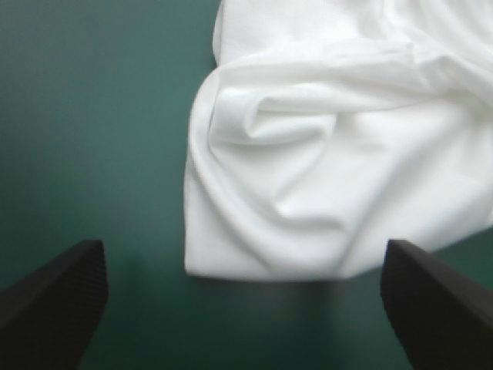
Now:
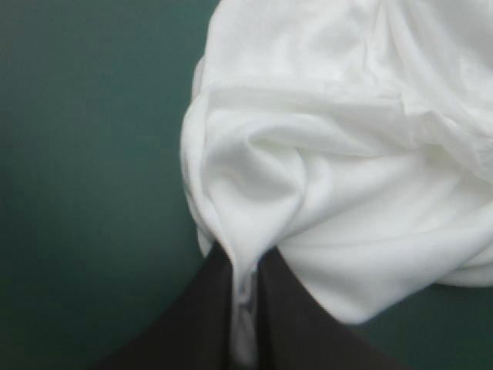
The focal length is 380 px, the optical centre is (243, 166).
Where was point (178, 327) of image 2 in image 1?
on the gripper
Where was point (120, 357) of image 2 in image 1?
on the gripper
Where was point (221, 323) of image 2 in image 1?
on the gripper
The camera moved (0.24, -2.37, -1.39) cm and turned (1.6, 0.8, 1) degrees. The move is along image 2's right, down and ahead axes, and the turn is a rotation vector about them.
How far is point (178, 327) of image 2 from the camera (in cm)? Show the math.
Same point in image 1: it moves with the camera, so can't triangulate
Depth ≈ 7.1 cm
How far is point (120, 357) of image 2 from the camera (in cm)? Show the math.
Same point in image 1: it moves with the camera, so can't triangulate
Depth ≈ 6.1 cm
